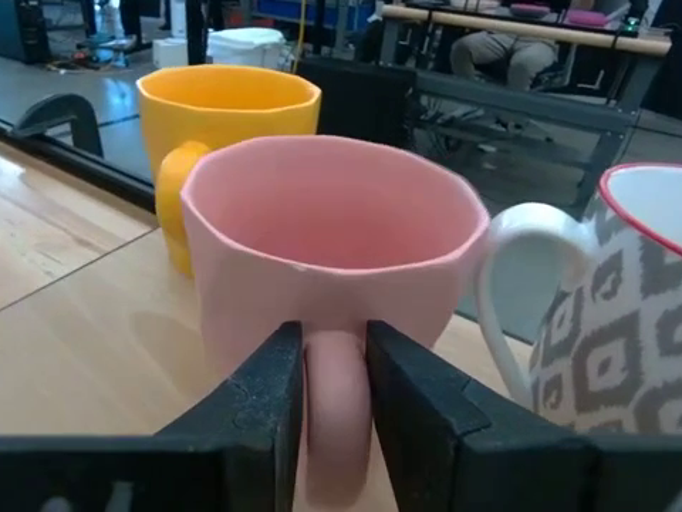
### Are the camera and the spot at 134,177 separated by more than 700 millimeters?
no

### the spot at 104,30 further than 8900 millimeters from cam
no

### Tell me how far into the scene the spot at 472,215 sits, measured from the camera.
about 138 millimeters

